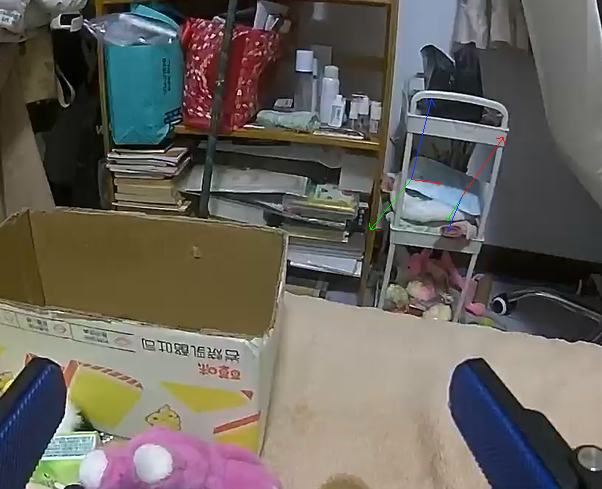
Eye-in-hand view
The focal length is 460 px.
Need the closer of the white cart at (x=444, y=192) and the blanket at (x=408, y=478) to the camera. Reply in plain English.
Looking at the white cart at (x=444, y=192) and the blanket at (x=408, y=478), what sits nearer the lens is the blanket.
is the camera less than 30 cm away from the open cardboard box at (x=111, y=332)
Yes
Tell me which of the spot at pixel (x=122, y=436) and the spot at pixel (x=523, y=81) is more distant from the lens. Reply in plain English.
Of the spot at pixel (x=122, y=436) and the spot at pixel (x=523, y=81), the more distant from the viewpoint is the spot at pixel (x=523, y=81).
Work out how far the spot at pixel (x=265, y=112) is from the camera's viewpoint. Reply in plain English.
From where the picture was taken, the spot at pixel (x=265, y=112) is about 104.8 cm away.
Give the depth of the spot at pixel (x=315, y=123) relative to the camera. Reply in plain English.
In camera coordinates, the spot at pixel (x=315, y=123) has a depth of 101.2 cm.
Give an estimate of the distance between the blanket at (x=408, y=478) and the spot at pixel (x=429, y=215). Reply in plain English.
As the crow flies, the blanket at (x=408, y=478) to the spot at pixel (x=429, y=215) is 66.0 cm.
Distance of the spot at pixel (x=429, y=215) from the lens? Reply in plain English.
From the viewpoint of this photo, the spot at pixel (x=429, y=215) is 88.5 cm away.
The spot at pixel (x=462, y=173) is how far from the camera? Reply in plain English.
The distance between the lens and the spot at pixel (x=462, y=173) is 100.6 cm.
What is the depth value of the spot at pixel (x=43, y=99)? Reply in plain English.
Along the camera's viewing axis, the spot at pixel (x=43, y=99) is 98.2 cm out.
